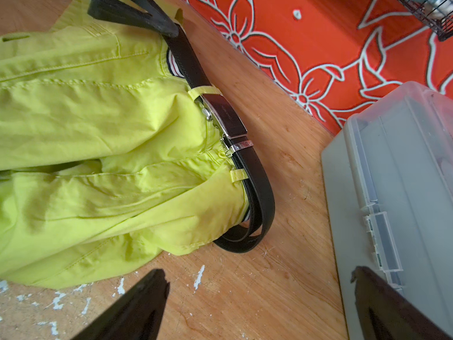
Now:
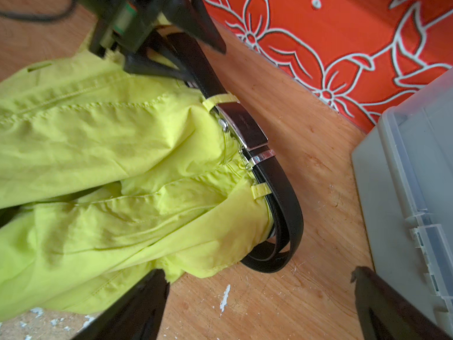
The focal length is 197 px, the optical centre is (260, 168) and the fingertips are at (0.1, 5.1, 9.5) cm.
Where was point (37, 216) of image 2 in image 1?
[16, 184]
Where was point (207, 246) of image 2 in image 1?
[187, 222]
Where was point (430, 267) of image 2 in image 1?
[377, 247]
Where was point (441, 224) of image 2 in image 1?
[386, 212]
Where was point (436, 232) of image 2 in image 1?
[382, 219]
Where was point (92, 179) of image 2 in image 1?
[76, 152]
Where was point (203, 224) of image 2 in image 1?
[184, 201]
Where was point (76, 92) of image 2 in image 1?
[59, 67]
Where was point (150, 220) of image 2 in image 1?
[132, 196]
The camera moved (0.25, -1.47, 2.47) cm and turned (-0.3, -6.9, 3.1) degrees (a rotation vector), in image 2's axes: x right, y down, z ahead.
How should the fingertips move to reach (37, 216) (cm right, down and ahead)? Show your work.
In image 1: (16, 184)
Lens distortion: small
Without the rotation = (16, 184) rotated by (0.3, 6.9, -3.1) degrees = (70, 192)
Parallax in x = 70 - 37 = 33 px
Pixels from centre = 70 - 260 = -190 px
Depth = (focal length * move right - pixels from centre * move ahead) / parallax = (197 * 0.25 - (-190) * 2.47) / 33 = (49.25 - (-469.3)) / 33 = 518.55 / 33 = 15.7 cm
Right of the camera ~ -17.9 cm
Down from the camera ~ 3.6 cm
From the fingertips = (right, down, depth) - fingertips = (-17.9, 3.6, 15.7) - (0.1, 5.1, 9.5) = (-18.0, -1.5, 6.2) cm
Between the fingers? no
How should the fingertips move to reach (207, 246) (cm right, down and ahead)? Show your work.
In image 1: (187, 222)
Lens distortion: small
Without the rotation = (187, 222) rotated by (0.3, 6.9, -3.1) degrees = (216, 222)
Parallax in y = 222 - 246 = -24 px
Pixels from centre = 222 - 168 = 54 px
Depth = (focal length * move down - pixels from centre * move ahead) / parallax = (197 * (-1.47) - 54 * 2.47) / (-24) = (-289.59 - 133.38) / (-24) = -422.97 / (-24) = 17.6 cm
Right of the camera ~ -4.8 cm
Down from the camera ~ 6.6 cm
From the fingertips = (right, down, depth) - fingertips = (-4.8, 6.6, 17.6) - (0.1, 5.1, 9.5) = (-4.9, 1.5, 8.1) cm
Between the fingers? no
